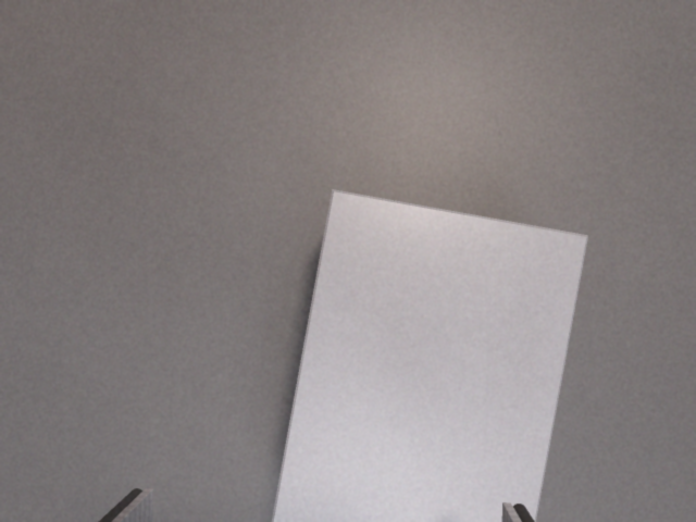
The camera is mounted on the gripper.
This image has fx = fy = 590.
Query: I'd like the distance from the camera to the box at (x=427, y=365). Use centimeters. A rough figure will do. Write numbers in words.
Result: Twenty centimetres
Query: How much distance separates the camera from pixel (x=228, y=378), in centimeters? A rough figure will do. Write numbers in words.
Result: Twenty-eight centimetres
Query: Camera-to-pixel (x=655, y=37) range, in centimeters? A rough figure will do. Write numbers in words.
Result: Twenty-eight centimetres
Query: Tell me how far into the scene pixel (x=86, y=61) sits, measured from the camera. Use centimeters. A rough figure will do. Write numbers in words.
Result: Twenty-eight centimetres
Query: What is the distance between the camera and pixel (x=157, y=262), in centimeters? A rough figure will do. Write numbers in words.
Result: Twenty-eight centimetres
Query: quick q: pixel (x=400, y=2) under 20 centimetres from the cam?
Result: No
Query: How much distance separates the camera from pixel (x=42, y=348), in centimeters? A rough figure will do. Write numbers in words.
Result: Twenty-eight centimetres
